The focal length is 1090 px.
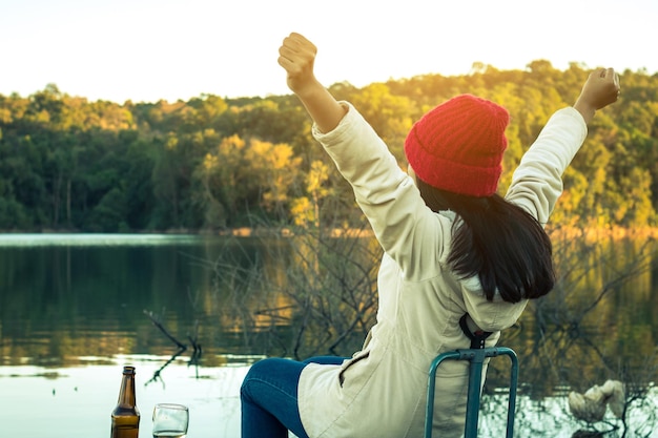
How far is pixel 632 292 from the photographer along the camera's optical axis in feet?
62.6

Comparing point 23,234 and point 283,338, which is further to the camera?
point 23,234

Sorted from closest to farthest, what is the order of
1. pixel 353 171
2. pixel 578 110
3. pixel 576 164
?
pixel 353 171 → pixel 578 110 → pixel 576 164

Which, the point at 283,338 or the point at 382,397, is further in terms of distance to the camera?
the point at 283,338

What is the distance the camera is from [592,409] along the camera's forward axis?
241 inches

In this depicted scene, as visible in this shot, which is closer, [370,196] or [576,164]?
[370,196]

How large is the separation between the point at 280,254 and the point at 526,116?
4891cm

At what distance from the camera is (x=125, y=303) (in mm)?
15758

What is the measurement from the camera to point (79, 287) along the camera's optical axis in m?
19.0

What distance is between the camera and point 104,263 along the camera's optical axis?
92.7ft

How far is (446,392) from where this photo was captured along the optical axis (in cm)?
225

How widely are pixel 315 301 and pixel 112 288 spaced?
880 cm

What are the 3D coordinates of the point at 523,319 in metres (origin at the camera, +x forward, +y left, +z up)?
(13.81, -2.46, -1.27)

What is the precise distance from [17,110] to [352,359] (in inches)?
3085

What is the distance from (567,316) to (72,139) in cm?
6430

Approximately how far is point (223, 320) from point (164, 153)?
54.0 meters

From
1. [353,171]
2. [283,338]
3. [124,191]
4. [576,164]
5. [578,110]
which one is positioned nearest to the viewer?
[353,171]

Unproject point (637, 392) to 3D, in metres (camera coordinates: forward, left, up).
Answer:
(6.34, -1.79, -1.01)

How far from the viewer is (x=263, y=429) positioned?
2426mm

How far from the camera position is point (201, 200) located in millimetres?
58281

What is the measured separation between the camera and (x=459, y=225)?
214 cm

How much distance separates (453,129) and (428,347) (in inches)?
17.3

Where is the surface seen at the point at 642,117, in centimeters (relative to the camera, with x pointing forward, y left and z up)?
(6650, -1908, 620)
